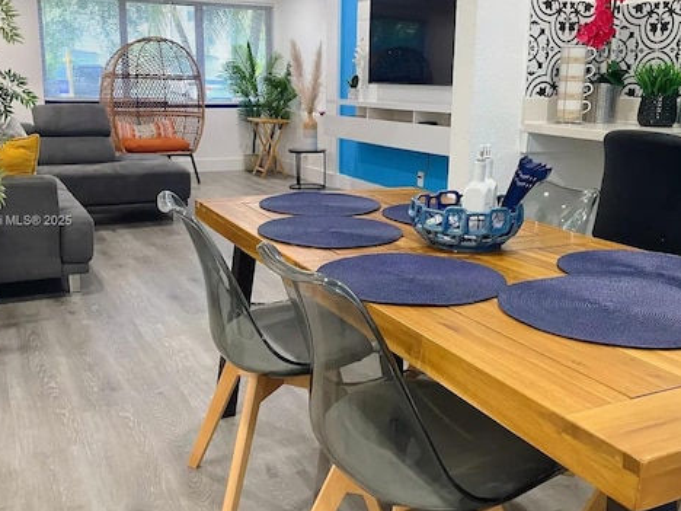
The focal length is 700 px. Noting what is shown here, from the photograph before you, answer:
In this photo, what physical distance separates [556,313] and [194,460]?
4.16ft

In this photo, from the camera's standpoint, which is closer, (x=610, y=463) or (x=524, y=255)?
(x=610, y=463)

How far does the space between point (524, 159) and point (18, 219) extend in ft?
8.29

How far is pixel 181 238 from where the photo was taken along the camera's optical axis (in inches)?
189

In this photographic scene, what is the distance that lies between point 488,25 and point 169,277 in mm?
2182

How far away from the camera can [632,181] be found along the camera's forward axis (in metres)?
2.20

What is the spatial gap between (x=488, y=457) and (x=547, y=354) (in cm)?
32

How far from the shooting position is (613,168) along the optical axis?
2281 mm

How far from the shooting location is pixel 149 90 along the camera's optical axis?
7.56m

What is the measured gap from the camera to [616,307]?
3.83 feet

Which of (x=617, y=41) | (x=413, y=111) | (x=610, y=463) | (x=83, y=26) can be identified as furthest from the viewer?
(x=83, y=26)

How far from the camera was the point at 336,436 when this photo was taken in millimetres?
1244

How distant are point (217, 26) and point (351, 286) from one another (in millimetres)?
7256

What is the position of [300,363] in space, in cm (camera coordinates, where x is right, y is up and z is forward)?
(-9, -25, 165)

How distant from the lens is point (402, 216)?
1917mm

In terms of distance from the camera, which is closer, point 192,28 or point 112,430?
point 112,430

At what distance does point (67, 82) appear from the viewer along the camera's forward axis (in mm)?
7359

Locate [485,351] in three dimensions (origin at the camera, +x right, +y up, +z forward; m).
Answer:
(0.21, -0.14, 1.00)

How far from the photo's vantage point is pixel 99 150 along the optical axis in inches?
214

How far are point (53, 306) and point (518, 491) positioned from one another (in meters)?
2.77

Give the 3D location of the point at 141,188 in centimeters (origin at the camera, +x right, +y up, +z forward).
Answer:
(-143, 48, 505)

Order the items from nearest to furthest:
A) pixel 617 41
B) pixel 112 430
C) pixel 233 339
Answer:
pixel 233 339, pixel 112 430, pixel 617 41

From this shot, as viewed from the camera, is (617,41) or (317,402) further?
(617,41)
